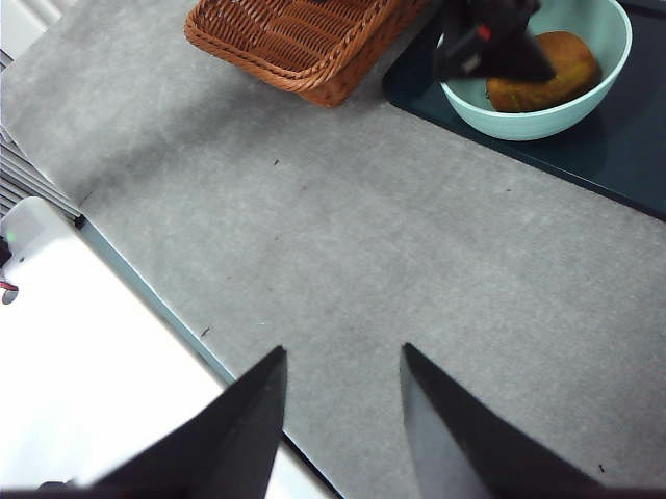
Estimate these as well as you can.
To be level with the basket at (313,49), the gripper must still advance 38.5 cm.
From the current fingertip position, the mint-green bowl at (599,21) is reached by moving 17.2 cm to the right, 10.0 cm up and 24.3 cm forward.
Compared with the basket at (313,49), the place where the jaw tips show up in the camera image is lower.
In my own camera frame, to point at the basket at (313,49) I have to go up.
